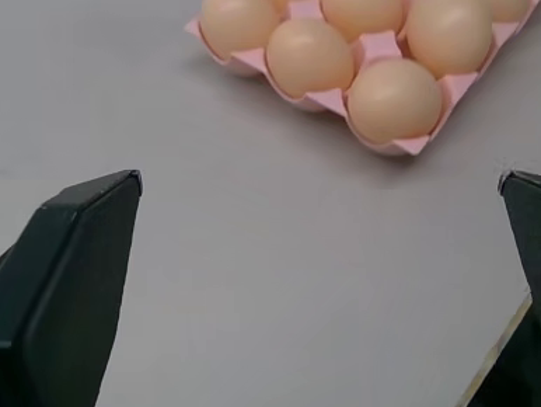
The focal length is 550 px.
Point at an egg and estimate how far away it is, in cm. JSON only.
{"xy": [395, 100], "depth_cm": 23.2}
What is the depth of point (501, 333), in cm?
20.6
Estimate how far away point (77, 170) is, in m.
0.252
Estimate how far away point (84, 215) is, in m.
0.076
